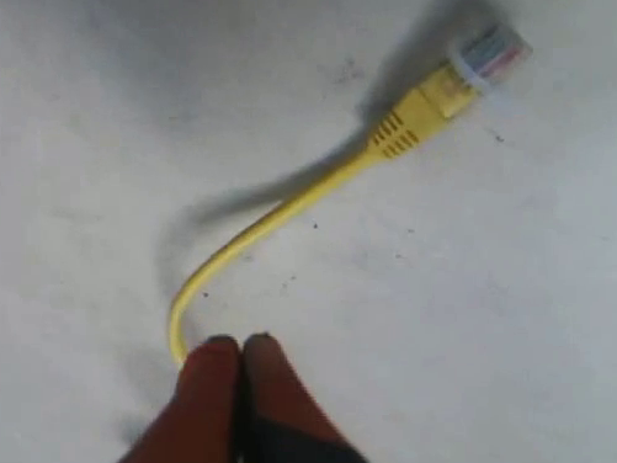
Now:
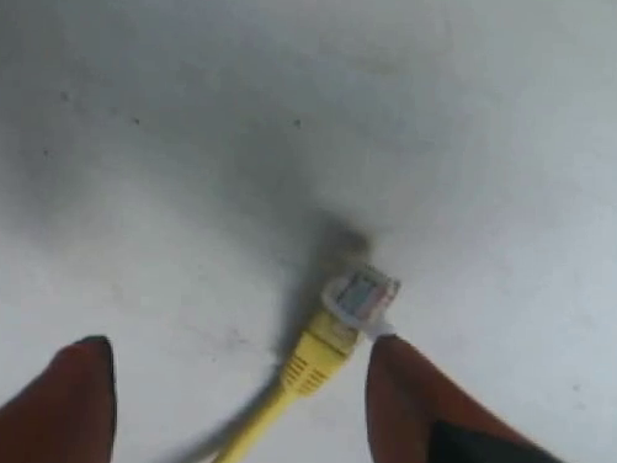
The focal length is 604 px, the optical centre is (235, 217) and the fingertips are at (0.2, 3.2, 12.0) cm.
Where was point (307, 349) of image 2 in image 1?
[408, 106]
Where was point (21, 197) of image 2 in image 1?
out of view
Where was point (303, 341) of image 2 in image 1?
[407, 97]
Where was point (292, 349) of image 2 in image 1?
[393, 104]
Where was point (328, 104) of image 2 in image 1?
out of view
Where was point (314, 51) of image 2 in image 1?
out of view
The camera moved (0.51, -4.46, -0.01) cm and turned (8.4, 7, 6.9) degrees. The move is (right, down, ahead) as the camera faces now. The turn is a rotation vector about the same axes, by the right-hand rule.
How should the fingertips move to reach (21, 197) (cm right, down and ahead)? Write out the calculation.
Same point in image 1: out of view, so can't triangulate
Depth by eye ≈ 15.5 cm
Right of the camera = (x - centre x) × depth / focal length = (21 - 235) × 15.5 / 604 = -5.5 cm
Down from the camera = (y - centre y) × depth / focal length = (197 - 217) × 15.5 / 604 = -0.5 cm
From the fingertips = (right, down, depth) - fingertips = (-5.5, -0.5, 15.5) - (0.2, 3.2, 12.0) = (-5.7, -3.7, 3.5) cm
Between the fingers? no
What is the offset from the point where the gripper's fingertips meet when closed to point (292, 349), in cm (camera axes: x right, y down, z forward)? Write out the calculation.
Same point in image 1: (393, 104)
Lens distortion: small
With the camera's turn undone = (393, 104) rotated by (-8.4, -7, -6.9) degrees = (305, 182)
Shift in y = 182 - 349 = -167 px
Pixels from centre = 182 - 217 = -35 px
Depth = (focal length × move down - pixels from centre × move ahead) / shift = (604 × (-4.46) - (-35) × (-0.01)) / (-167) = (-2693.84 - 0.35) / (-167) = -2694.19 / (-167) = 16.1 cm
Right of the camera = (x - centre x) × depth / focal length = (292 - 235) × 16.1 / 604 = 1.5 cm
Down from the camera = (y - centre y) × depth / focal length = (349 - 217) × 16.1 / 604 = 3.5 cm
From the fingertips = (right, down, depth) - fingertips = (1.5, 3.5, 16.1) - (0.2, 3.2, 12.0) = (1.3, 0.3, 4.1) cm
Between the fingers? no
